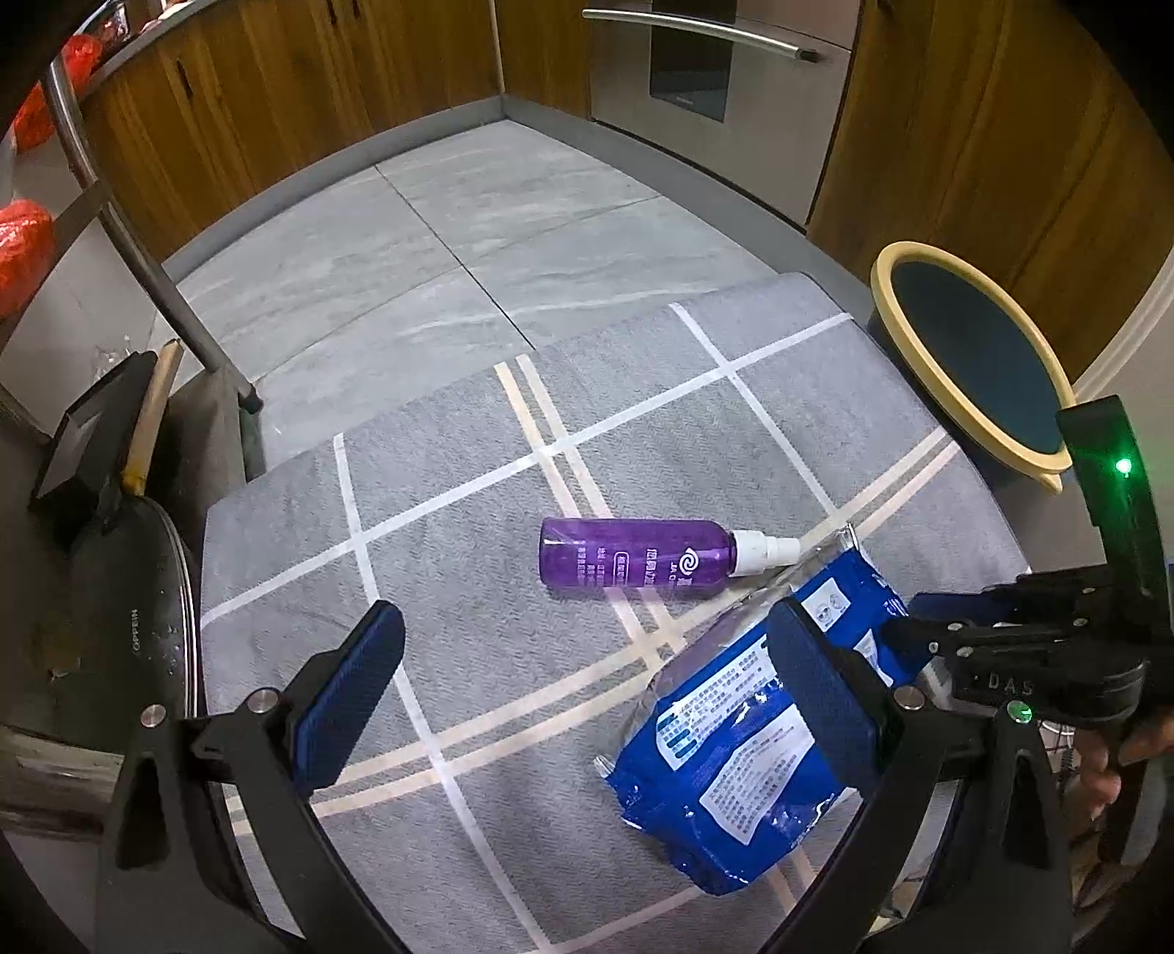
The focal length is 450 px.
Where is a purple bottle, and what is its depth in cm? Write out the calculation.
Pixel: (679, 555)
Opposite edges: (669, 520), (669, 587)
Size in pixels = 587 - 520 = 67 px
Physical size ≈ 3.0 cm
Depth = focal length · physical size / size in pixels = 450 · 3.0 / 67 = 20.1 cm
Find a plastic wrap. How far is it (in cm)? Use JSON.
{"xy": [715, 766], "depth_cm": 14.5}
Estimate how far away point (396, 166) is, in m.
0.959
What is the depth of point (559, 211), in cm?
76.6
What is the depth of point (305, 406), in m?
0.572
